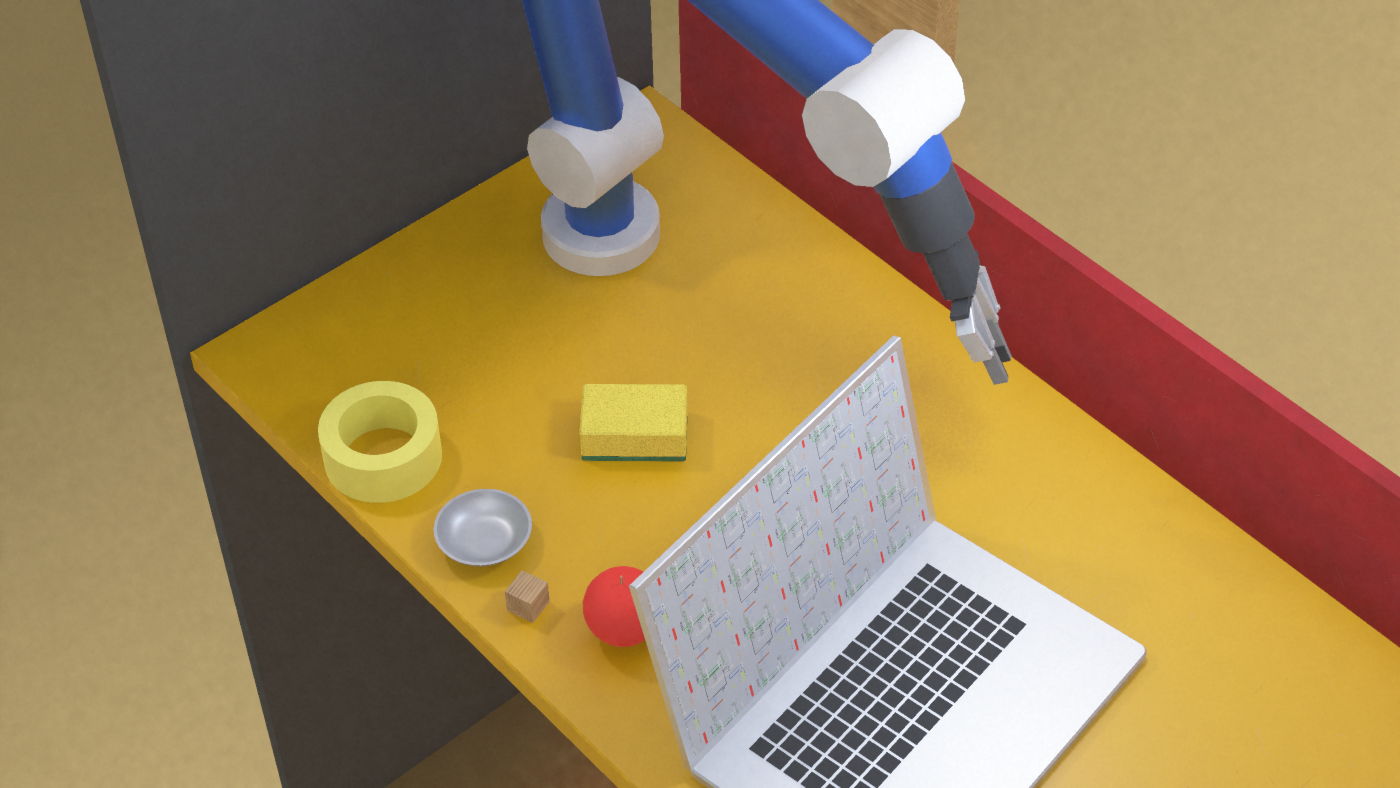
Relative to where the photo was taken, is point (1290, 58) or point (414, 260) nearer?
point (414, 260)

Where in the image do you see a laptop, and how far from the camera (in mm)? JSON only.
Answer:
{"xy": [864, 623], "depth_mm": 2212}

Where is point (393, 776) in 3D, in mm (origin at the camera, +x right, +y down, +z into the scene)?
(-404, 504, 3214)

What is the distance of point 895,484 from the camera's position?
7.286 ft

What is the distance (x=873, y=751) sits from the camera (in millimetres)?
2118

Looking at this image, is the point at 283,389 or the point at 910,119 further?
the point at 283,389

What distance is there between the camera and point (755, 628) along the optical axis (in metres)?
2.119

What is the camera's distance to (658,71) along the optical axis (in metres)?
4.174

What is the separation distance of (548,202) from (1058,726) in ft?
2.631

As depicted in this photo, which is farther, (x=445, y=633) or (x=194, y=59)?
(x=445, y=633)

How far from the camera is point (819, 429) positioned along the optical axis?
2.104m

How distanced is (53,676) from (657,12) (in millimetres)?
1630

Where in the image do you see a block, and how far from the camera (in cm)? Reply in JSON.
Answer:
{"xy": [527, 596], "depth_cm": 221.7}

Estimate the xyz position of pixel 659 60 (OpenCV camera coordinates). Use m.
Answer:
(-0.070, -0.574, 4.193)

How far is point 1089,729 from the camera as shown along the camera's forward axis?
214.6 cm

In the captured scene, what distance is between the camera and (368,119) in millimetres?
2459

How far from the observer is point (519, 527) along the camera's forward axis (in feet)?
7.532

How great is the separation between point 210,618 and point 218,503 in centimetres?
80.1

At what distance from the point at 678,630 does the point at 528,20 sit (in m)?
0.664
